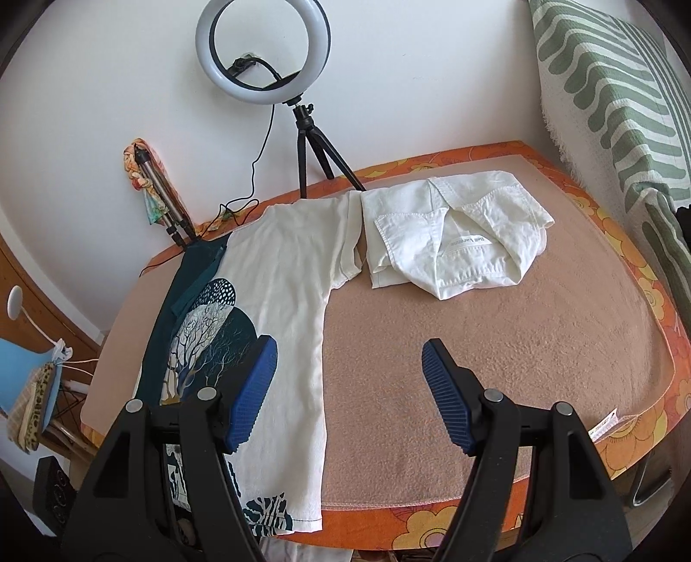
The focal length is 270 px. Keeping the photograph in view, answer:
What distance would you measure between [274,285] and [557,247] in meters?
0.40

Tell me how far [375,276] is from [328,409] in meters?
0.16

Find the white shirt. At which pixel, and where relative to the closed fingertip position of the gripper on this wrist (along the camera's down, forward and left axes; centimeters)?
(454, 242), offset (-7.1, 15.5, -12.0)

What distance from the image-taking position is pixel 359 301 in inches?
12.58

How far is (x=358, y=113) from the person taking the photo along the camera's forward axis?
1.596ft

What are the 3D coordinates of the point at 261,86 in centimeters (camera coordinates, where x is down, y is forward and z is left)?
(-38.5, 43.0, 17.7)

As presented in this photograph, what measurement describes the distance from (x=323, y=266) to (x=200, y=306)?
0.781 ft

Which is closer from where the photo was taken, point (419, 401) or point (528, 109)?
point (419, 401)

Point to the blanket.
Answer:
[497,368]

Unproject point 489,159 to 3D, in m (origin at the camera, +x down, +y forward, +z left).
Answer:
(-0.236, 0.459, -0.295)

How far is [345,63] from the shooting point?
0.41 meters

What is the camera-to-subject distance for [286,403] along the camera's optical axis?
0.25 m

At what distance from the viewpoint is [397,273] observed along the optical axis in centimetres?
30.7

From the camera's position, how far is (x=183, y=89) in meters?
0.40

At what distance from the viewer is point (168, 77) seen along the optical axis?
370 mm

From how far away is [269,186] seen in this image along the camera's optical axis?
23.95 inches

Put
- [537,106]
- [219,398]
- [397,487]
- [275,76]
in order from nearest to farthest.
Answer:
[219,398] → [397,487] → [275,76] → [537,106]

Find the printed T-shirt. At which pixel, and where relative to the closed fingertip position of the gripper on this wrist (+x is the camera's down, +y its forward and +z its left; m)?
(281, 277), offset (-0.031, 0.267, 0.101)

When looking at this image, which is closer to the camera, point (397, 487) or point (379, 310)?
point (397, 487)

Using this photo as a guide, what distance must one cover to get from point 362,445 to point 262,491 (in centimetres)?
11.5
